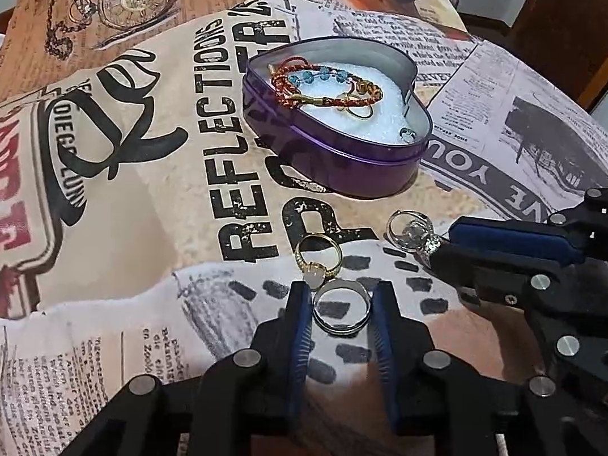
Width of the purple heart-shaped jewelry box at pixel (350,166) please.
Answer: ~9.7 centimeters
